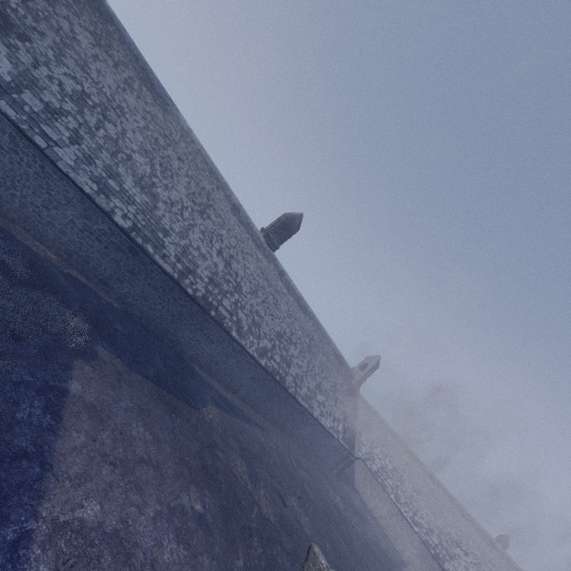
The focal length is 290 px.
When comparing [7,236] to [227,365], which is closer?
[7,236]

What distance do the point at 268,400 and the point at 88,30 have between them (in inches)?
936

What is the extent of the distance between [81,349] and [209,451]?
6505mm

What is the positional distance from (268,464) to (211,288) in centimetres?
1074

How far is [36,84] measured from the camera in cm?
1096

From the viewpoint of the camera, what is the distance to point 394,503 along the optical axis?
34.0 m

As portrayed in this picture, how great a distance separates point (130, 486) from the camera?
24.1 feet

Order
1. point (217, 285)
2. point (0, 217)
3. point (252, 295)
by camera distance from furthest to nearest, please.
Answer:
point (252, 295)
point (217, 285)
point (0, 217)

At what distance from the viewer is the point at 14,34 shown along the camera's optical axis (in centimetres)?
1065

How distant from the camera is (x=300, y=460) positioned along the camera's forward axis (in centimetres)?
2303

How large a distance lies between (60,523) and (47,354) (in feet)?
14.5

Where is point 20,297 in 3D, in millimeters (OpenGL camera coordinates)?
(-7634, -346, -8211)

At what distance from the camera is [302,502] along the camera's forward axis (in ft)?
55.4

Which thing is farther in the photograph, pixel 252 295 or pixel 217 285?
pixel 252 295

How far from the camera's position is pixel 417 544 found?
30.9m

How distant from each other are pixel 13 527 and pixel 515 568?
4700cm

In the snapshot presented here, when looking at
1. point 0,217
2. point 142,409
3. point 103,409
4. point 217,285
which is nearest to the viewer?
point 103,409

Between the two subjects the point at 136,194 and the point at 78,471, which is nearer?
the point at 78,471

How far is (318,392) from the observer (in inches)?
1051

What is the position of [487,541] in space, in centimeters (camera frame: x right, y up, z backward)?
(2314, -2927, -3269)

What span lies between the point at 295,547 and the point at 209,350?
10.5 meters

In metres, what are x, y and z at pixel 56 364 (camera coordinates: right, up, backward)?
(-6.48, -2.24, -8.09)

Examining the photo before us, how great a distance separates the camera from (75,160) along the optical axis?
11.7m
